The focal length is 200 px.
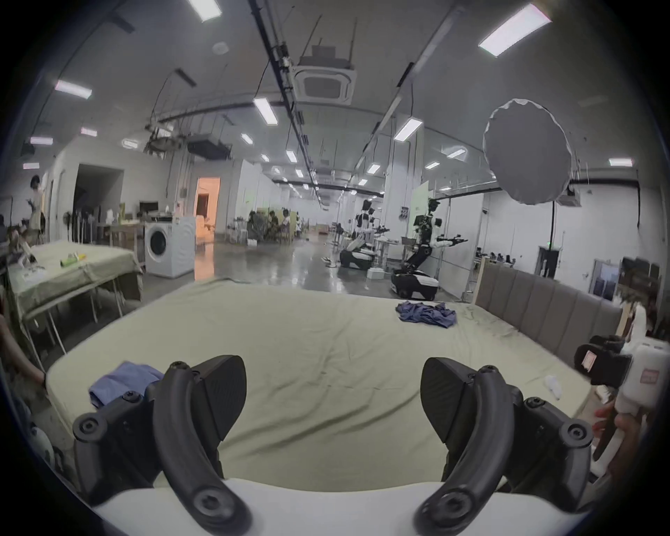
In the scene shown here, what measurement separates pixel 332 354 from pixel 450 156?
9.403 m

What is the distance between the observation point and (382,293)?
2915 millimetres

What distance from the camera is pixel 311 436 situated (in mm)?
292

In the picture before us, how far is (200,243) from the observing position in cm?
519.2

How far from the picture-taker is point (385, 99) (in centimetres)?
458.4

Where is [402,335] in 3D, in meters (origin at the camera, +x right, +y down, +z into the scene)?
(0.282, 0.278, 0.767)

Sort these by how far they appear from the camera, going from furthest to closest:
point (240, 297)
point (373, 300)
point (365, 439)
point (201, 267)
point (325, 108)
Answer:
point (325, 108) > point (201, 267) > point (373, 300) > point (240, 297) > point (365, 439)

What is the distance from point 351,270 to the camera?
426.0 centimetres

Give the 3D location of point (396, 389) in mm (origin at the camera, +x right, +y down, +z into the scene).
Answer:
(166, 324, 453)

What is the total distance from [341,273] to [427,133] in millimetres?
6652

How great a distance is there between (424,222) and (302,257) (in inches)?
125.79

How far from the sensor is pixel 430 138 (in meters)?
6.083

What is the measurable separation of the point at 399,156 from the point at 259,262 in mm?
5609

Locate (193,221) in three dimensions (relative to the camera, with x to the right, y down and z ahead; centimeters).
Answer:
(-206.3, -69.1, 237.8)

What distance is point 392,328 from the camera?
829mm

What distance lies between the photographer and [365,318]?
2.960ft

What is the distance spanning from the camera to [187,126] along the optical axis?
453.8 centimetres

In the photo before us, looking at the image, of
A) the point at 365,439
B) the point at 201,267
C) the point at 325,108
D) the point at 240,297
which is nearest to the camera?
the point at 365,439

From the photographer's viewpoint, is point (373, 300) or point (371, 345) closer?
point (371, 345)

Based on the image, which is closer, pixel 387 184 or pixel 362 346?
pixel 362 346

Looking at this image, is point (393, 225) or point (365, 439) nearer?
point (365, 439)

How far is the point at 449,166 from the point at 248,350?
9.983m

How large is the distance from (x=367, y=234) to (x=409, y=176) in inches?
128.03
